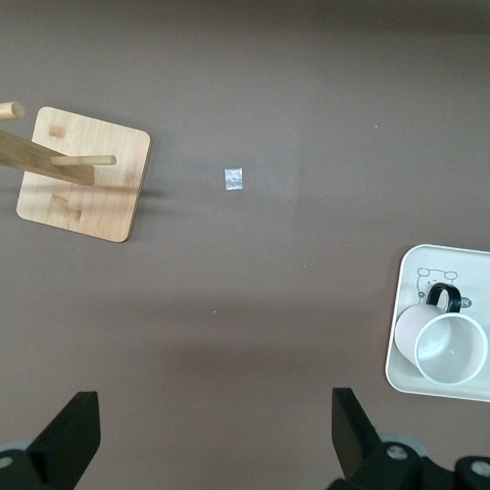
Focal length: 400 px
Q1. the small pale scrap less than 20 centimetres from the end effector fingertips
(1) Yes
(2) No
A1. (2) No

